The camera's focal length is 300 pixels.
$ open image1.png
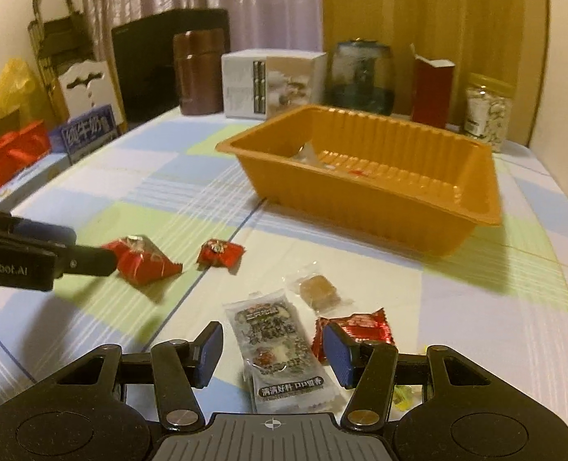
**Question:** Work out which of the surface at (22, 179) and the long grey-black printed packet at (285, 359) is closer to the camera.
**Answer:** the long grey-black printed packet at (285, 359)

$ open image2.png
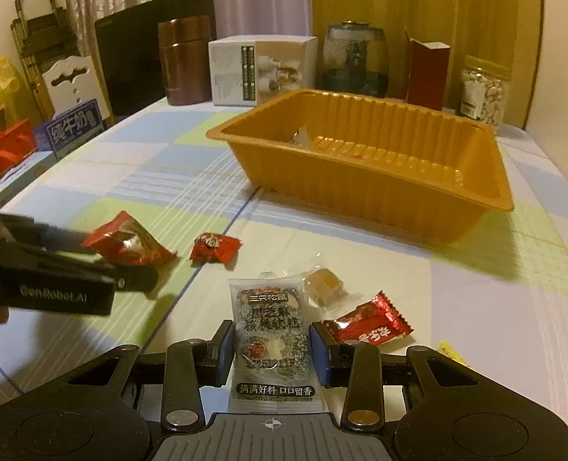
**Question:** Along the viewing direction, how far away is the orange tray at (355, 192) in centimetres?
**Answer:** roughly 25 cm

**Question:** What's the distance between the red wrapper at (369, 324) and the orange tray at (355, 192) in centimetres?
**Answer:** roughly 12 cm

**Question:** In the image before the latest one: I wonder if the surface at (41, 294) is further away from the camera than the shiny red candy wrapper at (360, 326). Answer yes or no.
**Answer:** yes

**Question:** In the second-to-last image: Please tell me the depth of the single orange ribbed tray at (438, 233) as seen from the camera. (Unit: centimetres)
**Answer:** roughly 24 cm

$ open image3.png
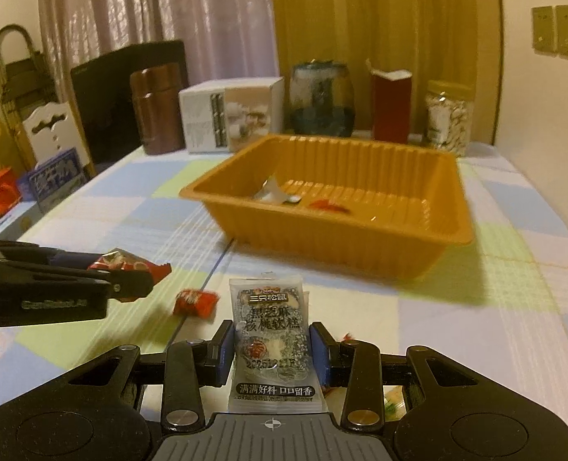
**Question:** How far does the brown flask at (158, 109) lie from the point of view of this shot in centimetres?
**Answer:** roughly 59 cm

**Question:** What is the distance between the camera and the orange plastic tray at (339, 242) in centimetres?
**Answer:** roughly 27 cm

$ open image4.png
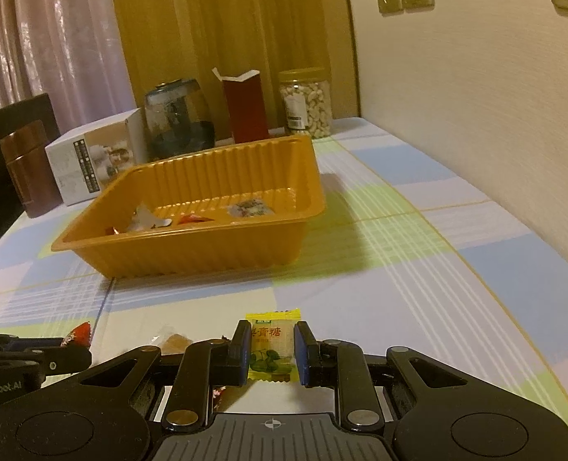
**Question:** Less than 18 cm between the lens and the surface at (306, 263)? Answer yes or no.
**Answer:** no

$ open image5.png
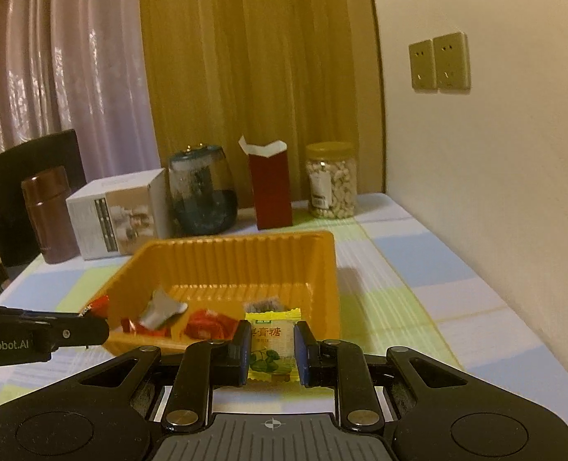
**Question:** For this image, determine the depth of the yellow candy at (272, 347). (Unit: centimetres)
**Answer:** roughly 13 cm

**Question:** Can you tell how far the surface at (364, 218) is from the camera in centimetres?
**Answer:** roughly 59 cm

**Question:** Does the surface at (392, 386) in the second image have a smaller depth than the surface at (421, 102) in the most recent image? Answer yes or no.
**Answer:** yes

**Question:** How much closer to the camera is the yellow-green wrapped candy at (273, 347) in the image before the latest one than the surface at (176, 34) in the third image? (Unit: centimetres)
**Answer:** 124 cm

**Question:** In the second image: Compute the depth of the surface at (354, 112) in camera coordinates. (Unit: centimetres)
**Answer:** roughly 39 cm

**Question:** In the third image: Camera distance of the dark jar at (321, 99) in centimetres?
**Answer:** roughly 54 cm

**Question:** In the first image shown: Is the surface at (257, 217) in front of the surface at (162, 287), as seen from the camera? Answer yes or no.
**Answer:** no

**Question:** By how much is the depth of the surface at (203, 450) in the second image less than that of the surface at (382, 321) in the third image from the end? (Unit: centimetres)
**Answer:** 19 cm

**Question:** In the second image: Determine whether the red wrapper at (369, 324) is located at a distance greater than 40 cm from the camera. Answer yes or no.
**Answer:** no

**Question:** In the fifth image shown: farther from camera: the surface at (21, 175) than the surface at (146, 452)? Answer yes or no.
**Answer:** yes

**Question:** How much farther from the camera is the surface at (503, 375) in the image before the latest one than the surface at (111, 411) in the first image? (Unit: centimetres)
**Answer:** 10 cm

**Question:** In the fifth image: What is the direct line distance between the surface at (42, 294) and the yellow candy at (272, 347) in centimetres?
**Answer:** roughly 54 cm

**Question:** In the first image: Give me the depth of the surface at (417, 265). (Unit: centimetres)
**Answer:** roughly 25 cm

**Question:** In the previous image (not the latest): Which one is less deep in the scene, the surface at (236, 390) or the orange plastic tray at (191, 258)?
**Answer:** the surface at (236, 390)

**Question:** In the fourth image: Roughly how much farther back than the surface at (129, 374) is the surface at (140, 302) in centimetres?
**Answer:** roughly 20 cm

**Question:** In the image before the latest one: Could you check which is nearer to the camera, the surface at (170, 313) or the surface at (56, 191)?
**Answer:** the surface at (170, 313)

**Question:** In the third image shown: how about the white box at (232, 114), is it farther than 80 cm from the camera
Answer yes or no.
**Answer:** no

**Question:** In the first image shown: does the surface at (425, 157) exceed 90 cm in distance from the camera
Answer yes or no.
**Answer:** no

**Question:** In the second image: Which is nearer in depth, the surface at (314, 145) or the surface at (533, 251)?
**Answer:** the surface at (533, 251)

